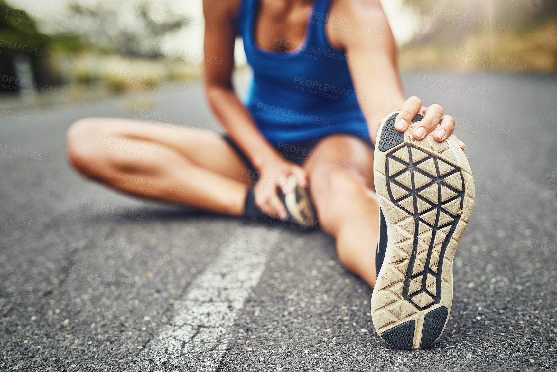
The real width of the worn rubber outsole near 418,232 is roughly 9 centimeters.
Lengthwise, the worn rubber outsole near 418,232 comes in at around 27 centimeters.
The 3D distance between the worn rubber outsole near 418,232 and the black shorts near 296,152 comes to 42 centimeters.
